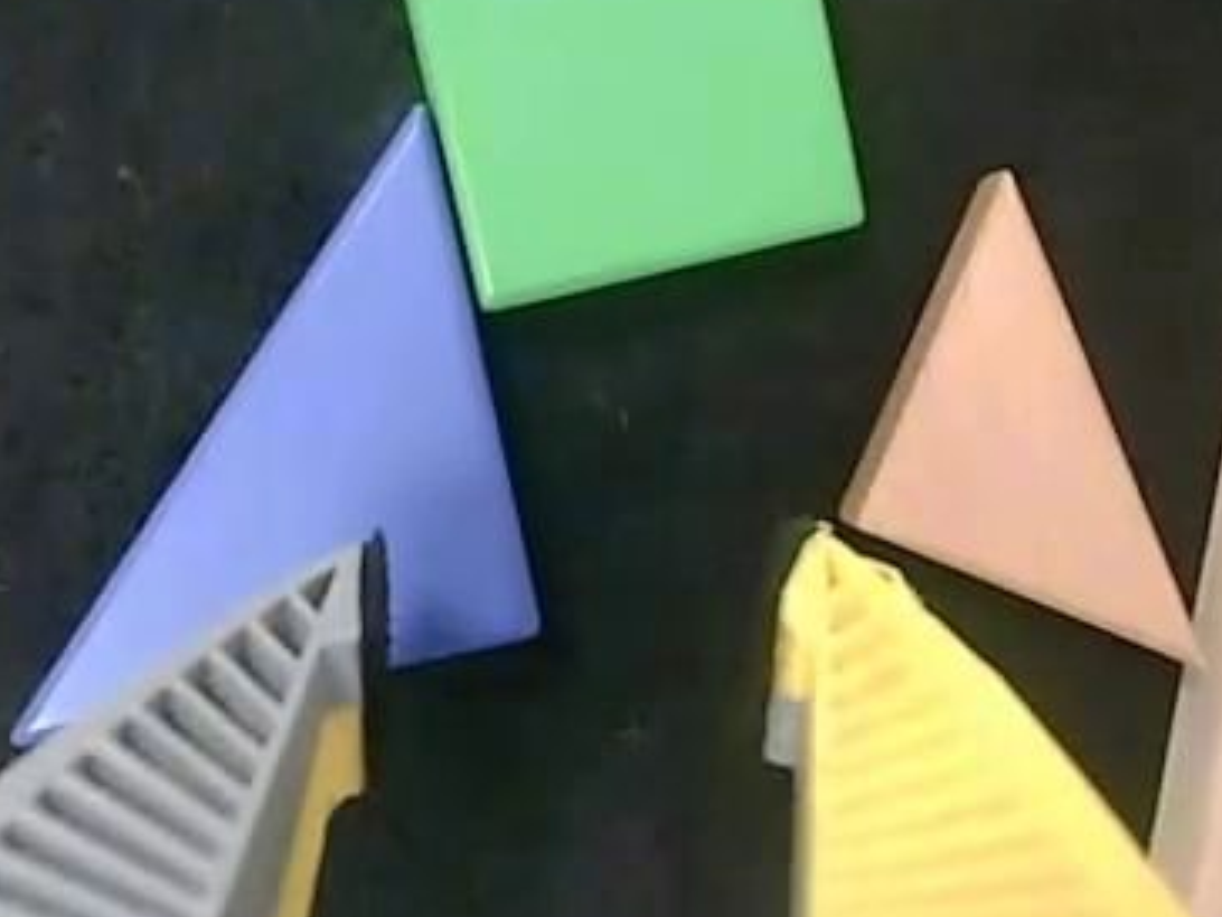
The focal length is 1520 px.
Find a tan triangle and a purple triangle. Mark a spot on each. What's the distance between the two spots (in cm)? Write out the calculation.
Tan triangle: pixel (1005, 431), depth: about 13.6 cm
Purple triangle: pixel (364, 448), depth: about 13.2 cm
Offset in the image plane: about 5.7 cm
Depth offset = 13.6 - 13.2 = 0.4 cm
Total distance = sqrt(offset in the image plane^2 + depth offset^2) = sqrt(5.7^2 + 0.4^2) = 5.7 cm
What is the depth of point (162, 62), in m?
0.141
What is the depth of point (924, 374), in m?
0.137
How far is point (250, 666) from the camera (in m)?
0.114
